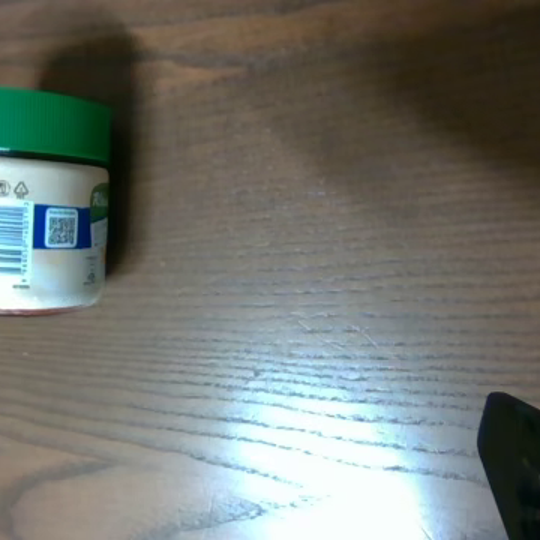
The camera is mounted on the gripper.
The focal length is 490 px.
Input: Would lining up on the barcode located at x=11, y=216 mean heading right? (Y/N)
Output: N
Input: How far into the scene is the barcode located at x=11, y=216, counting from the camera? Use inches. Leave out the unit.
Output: 7.0
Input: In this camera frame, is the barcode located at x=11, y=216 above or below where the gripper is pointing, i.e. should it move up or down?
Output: up
